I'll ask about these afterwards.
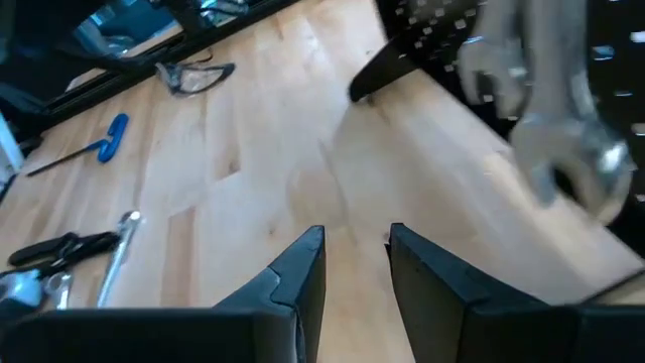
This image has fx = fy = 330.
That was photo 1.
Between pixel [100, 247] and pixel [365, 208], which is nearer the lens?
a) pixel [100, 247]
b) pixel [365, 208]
b) pixel [365, 208]

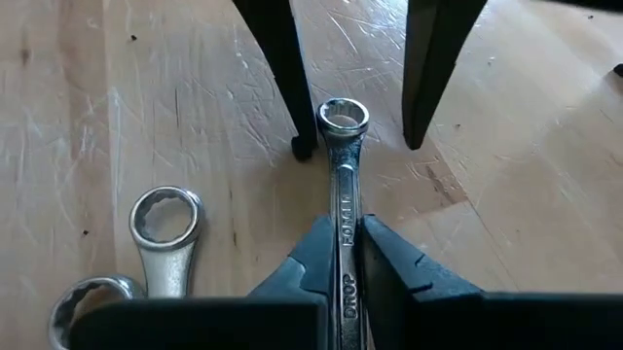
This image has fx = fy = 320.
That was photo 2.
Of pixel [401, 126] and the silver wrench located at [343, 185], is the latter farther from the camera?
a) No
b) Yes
a) No

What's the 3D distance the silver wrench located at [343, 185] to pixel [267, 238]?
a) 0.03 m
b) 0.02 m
a) 0.03 m

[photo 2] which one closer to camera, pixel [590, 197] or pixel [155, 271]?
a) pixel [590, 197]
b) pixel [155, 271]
b) pixel [155, 271]

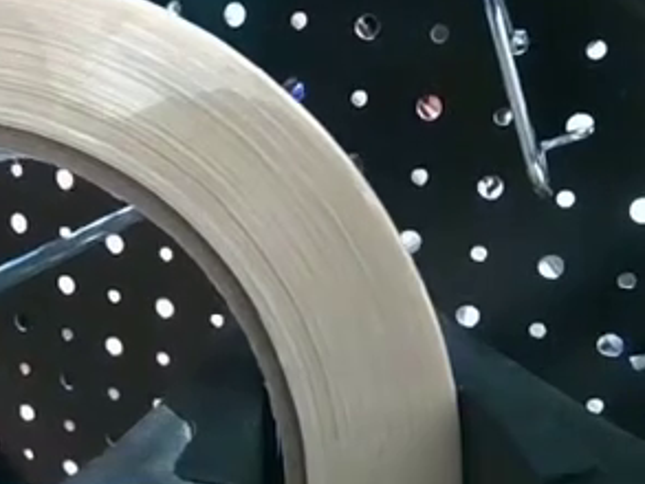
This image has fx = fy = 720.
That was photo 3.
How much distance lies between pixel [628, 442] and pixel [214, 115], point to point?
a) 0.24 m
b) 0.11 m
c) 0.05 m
c) 0.05 m

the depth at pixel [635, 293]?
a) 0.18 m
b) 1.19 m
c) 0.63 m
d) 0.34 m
a) 0.18 m

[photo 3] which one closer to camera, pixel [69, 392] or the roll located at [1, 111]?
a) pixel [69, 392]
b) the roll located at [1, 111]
b) the roll located at [1, 111]

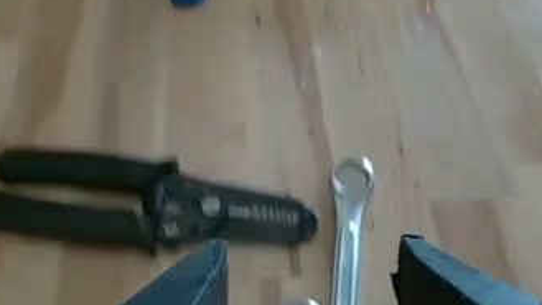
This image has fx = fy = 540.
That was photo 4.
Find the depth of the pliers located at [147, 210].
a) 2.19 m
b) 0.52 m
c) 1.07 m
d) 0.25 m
d) 0.25 m

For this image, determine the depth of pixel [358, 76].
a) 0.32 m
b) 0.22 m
a) 0.32 m

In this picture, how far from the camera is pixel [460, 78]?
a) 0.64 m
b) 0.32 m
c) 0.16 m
b) 0.32 m

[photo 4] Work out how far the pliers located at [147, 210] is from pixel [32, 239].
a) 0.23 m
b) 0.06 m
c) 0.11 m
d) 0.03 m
b) 0.06 m

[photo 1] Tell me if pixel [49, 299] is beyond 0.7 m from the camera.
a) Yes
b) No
b) No

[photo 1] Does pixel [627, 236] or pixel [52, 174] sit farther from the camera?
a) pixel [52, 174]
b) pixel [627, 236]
a) pixel [52, 174]

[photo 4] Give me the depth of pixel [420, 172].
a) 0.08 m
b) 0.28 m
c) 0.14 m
b) 0.28 m

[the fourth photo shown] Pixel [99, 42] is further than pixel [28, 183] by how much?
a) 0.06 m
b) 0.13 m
a) 0.06 m

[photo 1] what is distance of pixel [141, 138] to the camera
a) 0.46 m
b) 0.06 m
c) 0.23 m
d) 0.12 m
a) 0.46 m

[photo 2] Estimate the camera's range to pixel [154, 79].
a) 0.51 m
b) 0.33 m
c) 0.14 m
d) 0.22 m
c) 0.14 m

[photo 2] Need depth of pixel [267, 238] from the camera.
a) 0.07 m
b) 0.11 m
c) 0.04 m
b) 0.11 m

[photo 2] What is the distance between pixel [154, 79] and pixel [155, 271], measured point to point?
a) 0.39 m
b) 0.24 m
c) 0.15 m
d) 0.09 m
d) 0.09 m

